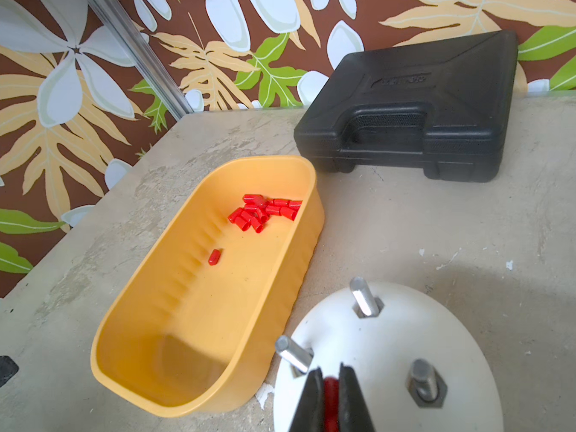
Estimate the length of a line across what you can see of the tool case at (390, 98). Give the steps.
True span ≈ 22.5 cm
Endpoints: (319, 93), (509, 107)
Span in pixels = √((509 - 319)² + (107 - 93)²) = 191 px
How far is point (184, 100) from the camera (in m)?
0.710
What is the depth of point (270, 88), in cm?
57.6
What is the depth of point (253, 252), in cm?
34.3
